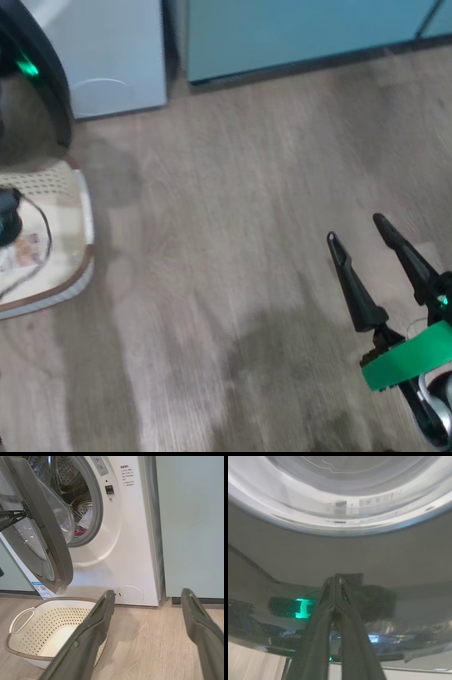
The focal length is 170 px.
distance from camera to the cream basket @ column 43, row 614 (centimeters) = 69
farther one between the spot at pixel column 174, row 511 and the spot at pixel column 154, row 632 = spot at pixel column 154, row 632
farther item, the spot at pixel column 149, row 538 vs the spot at pixel column 197, row 463 = spot at pixel column 149, row 538
point-to-point distance the wood floor @ column 149, row 654–the cream basket @ column 43, row 614 (centimeters) = 44
estimated depth of the wood floor @ column 149, row 654 (centimeters) = 53
the spot at pixel column 107, row 648 depth from viewpoint (centimeters) = 60
viewer distance to the spot at pixel column 183, row 679 (centimeters) = 44
